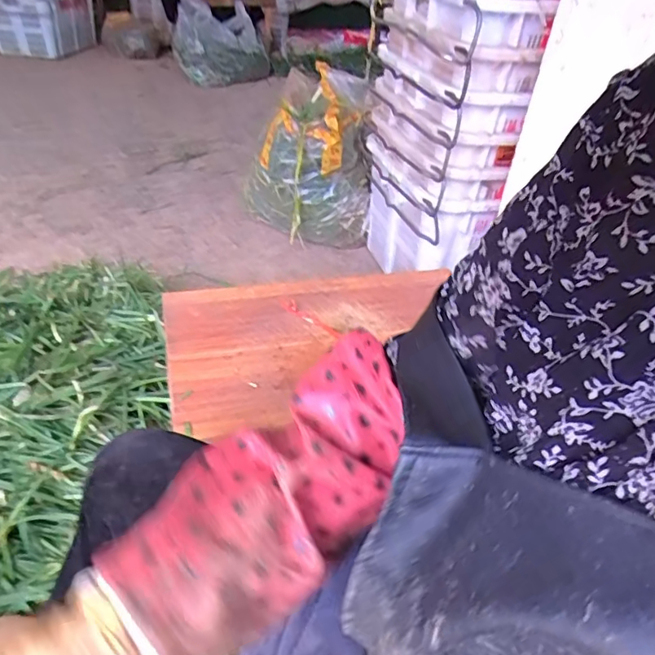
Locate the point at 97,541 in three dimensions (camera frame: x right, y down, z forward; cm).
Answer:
(-18.7, 17.3, 42.4)

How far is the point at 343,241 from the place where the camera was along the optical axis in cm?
146.0

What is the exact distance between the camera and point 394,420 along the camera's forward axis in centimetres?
33.9

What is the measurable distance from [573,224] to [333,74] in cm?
125.5

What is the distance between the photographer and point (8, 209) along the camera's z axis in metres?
1.446

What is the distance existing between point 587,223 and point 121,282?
1.054 meters

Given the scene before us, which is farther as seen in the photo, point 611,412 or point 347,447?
point 347,447

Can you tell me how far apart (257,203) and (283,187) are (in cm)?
12.8

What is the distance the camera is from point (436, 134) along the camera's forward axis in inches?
39.28

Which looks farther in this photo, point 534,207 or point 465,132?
point 465,132

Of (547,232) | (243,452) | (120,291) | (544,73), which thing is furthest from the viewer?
(120,291)

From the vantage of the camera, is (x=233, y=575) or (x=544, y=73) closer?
(x=233, y=575)

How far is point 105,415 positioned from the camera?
2.776 ft

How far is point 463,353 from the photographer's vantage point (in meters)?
0.292

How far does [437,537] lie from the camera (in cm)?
26.1

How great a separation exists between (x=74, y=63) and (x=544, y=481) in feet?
8.374

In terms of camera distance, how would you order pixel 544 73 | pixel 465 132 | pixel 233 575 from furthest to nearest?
pixel 465 132
pixel 544 73
pixel 233 575

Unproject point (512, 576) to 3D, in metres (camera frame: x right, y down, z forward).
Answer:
(0.075, 0.101, 0.212)

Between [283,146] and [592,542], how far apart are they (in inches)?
48.59

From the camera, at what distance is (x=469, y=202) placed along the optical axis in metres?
1.082

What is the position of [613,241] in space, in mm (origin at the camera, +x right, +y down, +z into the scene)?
(114, -34, 209)

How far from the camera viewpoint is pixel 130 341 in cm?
102.2

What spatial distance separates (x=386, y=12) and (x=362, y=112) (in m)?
0.230
